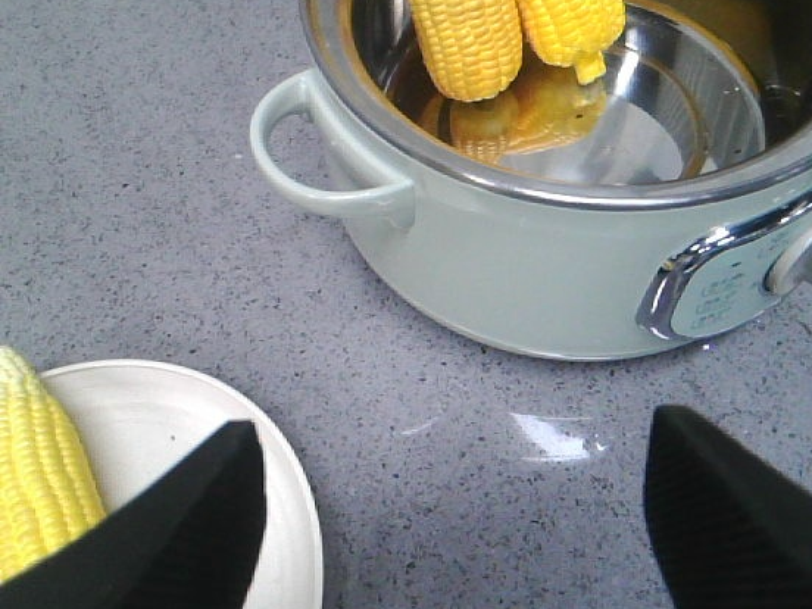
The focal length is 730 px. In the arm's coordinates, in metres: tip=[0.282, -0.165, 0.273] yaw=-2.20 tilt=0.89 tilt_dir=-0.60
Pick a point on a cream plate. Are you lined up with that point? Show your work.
Cream plate: at (141, 412)
Spot straight below the gripper: (458, 599)
Gap right in the image ≈ -0.143 m
Gap up in the image ≈ 0.077 m
Image right, in the arm's axes = (cos(yaw), sin(yaw)) = (cos(-2.20), sin(-2.20)) = (-0.589, -0.808)
Image up, in the arm's axes = (-sin(yaw), cos(yaw)) = (0.808, -0.589)
Move = gap right × image right + gap up × image up = -0.143 × (-0.589, -0.808) + 0.077 × (0.808, -0.589) = (0.146, 0.070) m
Target = tip + move = (0.282, -0.165) + (0.146, 0.070) = (0.428, -0.095) m
Length of the move = √(0.146² + 0.070²) = 0.162 m
Lined up (within 0.02 m)? 0.162 ≥ 0.02, so no
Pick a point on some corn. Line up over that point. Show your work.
Corn: at (50, 503)
Spot straight below the gripper: (458, 599)
Gap right in the image ≈ -0.152 m
Gap up in the image ≈ 0.029 m
Image right, in the arm's axes = (cos(yaw), sin(yaw)) = (cos(-2.20), sin(-2.20)) = (-0.589, -0.808)
Image up, in the arm's axes = (-sin(yaw), cos(yaw)) = (0.808, -0.589)
Move = gap right × image right + gap up × image up = -0.152 × (-0.589, -0.808) + 0.029 × (0.808, -0.589) = (0.113, 0.106) m
Target = tip + move = (0.282, -0.165) + (0.113, 0.106) = (0.395, -0.059) m
Length of the move = √(0.113² + 0.106²) = 0.155 m
Already lined up (within 0.02 m)? 0.155 ≥ 0.02, so no
